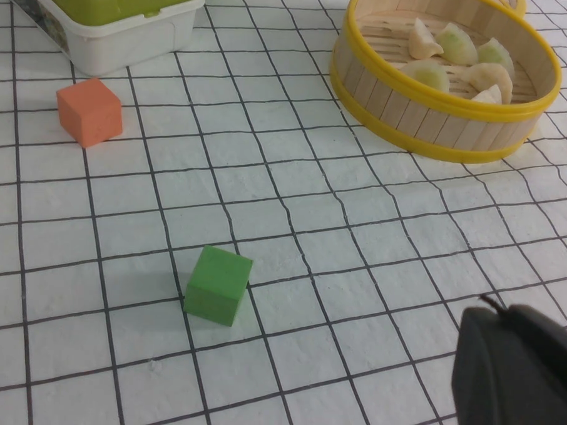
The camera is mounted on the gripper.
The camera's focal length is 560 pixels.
1. The pale green dumpling located at (x=453, y=39), length end to end? A rough figure will do.
5 cm
2. Distance of the pale green dumpling located at (x=453, y=39) from the lens? A rough figure will do.
61 cm
